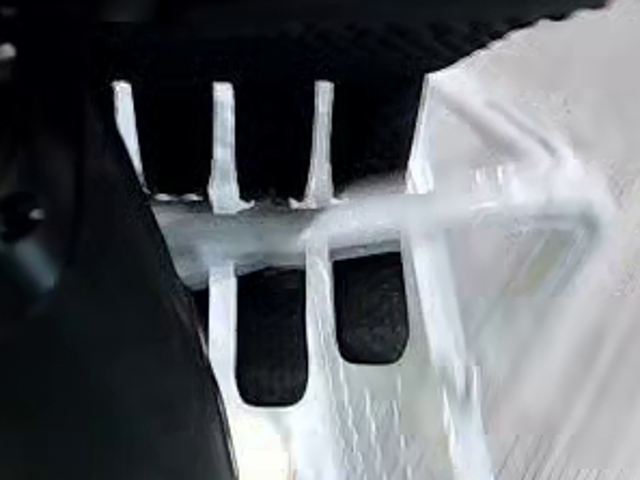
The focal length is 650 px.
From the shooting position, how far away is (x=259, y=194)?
12.8cm

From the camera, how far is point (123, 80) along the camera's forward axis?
0.073 meters

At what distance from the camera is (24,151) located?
52mm

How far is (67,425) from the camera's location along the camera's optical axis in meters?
0.064

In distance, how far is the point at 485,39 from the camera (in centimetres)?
7.3

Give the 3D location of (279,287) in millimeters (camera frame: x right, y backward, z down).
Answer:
(-9, -129, 9)

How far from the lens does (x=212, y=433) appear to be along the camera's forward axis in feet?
0.276

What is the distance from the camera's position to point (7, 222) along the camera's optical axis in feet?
0.167

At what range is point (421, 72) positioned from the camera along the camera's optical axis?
8.2 cm

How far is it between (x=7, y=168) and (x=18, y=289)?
1.0 cm

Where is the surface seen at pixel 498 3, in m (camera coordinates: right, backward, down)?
(0.016, -0.063, -0.021)

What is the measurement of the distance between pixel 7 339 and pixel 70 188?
1.5 centimetres

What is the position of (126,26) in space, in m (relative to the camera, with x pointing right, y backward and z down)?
(-0.017, -0.056, -0.019)

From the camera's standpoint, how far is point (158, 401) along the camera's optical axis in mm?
72
